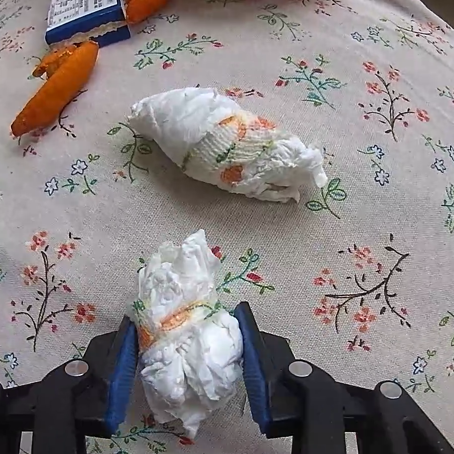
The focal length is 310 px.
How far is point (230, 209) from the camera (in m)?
0.136
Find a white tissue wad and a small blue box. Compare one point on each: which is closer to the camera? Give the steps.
White tissue wad: at (189, 338), depth ≈ 9.5 cm
Small blue box: at (86, 8), depth ≈ 16.1 cm
Comparison: 9.5 < 16.1
Closer: white tissue wad
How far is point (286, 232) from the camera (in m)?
0.132
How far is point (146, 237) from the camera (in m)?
0.138
